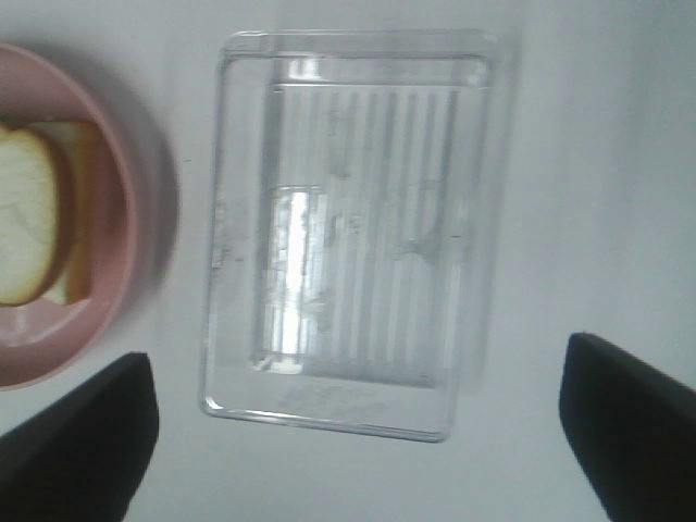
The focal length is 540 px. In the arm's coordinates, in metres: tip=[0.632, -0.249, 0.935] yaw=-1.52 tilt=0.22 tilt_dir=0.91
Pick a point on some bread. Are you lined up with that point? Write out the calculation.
Bread: at (35, 187)
Spot straight below the gripper: (398, 222)
Gap right in the picture ≈ -0.200 m
Gap up in the picture ≈ 0.016 m
Picture right, in the arm's axes = (cos(yaw), sin(yaw)) = (cos(-1.52), sin(-1.52)) = (0.051, -0.999)
Picture up, in the arm's axes = (-sin(yaw), cos(yaw)) = (0.999, 0.051)
Move = gap right × picture right + gap up × picture up = -0.200 × (0.051, -0.999) + 0.016 × (0.999, 0.051) = (0.006, 0.201) m
Goal = tip + move = (0.632, -0.249) + (0.006, 0.201) = (0.638, -0.048) m
Length of the move = √(0.006² + 0.201²) = 0.201 m
Lined up (within 0.02 m)? 0.201 ≥ 0.02, so no
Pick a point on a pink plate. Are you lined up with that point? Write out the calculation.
Pink plate: at (45, 334)
Spot straight below the gripper: (398, 222)
Gap right in the picture ≈ -0.222 m
Gap up in the picture ≈ -0.081 m
Picture right, in the arm's axes = (cos(yaw), sin(yaw)) = (cos(-1.52), sin(-1.52)) = (0.051, -0.999)
Picture up, in the arm's axes = (-sin(yaw), cos(yaw)) = (0.999, 0.051)
Move = gap right × picture right + gap up × picture up = -0.222 × (0.051, -0.999) + (-0.081) × (0.999, 0.051) = (-0.092, 0.218) m
Goal = tip + move = (0.632, -0.249) + (-0.092, 0.218) = (0.540, -0.031) m
Length of the move = √((-0.092)² + 0.218²) = 0.237 m
Lined up (within 0.02 m)? 0.237 ≥ 0.02, so no
